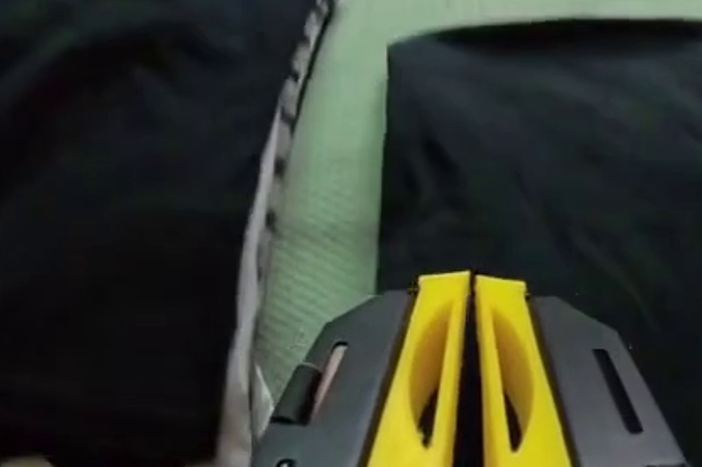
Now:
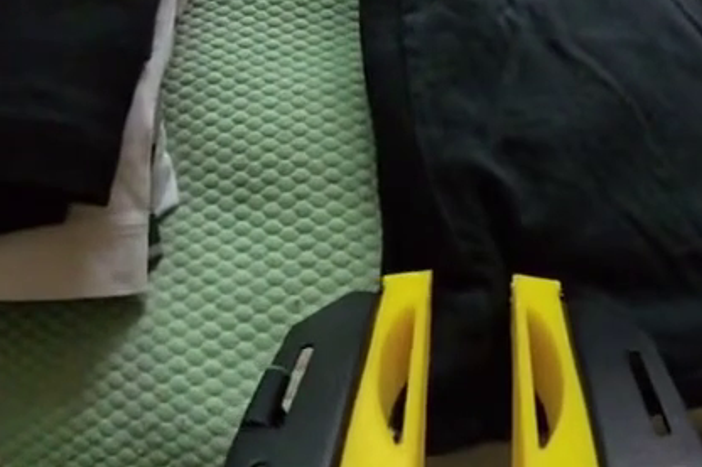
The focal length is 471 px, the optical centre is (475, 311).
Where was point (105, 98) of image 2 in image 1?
[201, 384]
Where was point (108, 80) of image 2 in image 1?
[202, 367]
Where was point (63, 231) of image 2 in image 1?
out of view
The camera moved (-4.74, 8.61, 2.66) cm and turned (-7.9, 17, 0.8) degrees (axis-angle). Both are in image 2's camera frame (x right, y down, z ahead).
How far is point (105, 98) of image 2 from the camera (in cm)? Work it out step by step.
Same point in image 1: (201, 384)
Lens distortion: too large to triangulate
Depth by eye ≈ 12.5 cm
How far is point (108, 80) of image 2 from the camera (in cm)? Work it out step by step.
Same point in image 1: (202, 367)
Lens distortion: too large to triangulate
Depth by eye ≈ 12.6 cm
